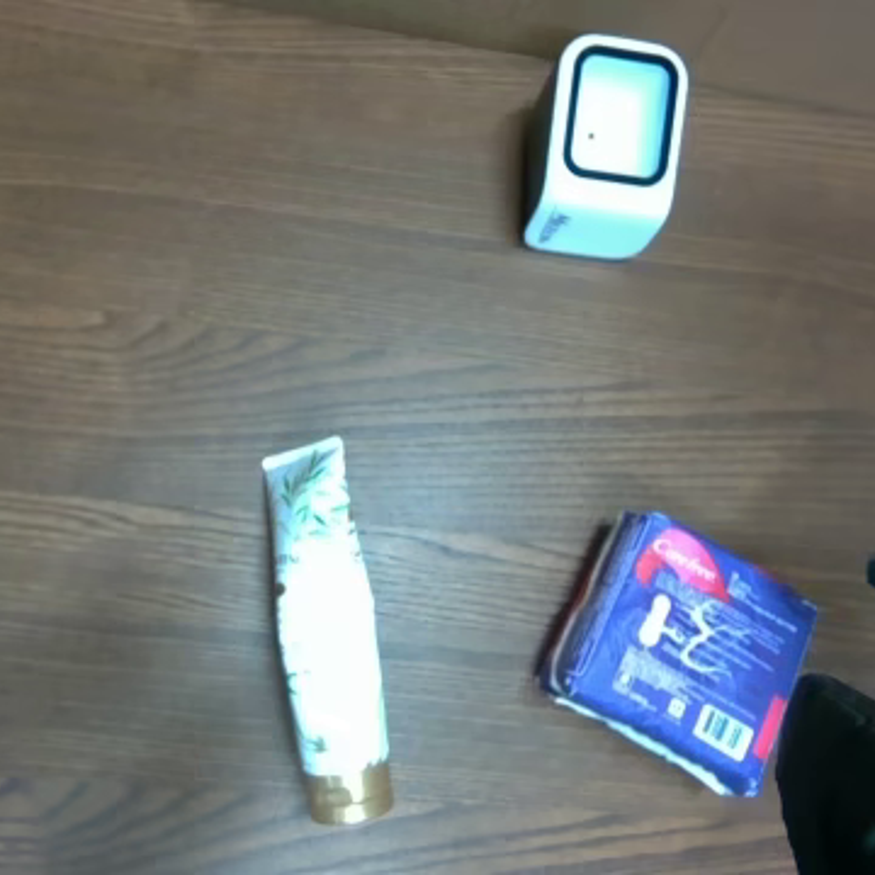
- Could you work out the distance between the tube at (326, 616) and the tissue pack at (681, 642) in m? Round it.
- 0.21 meters
- I'm curious how wide the tube at (326, 616) is. (in m) Round it.
- 0.05 meters
- Give me the longest visible dimension of the tube at (326, 616). (in m) Round it.
- 0.21 meters
- What is the distance between the camera and the tissue pack at (681, 642) in m? Round it.
- 0.46 meters
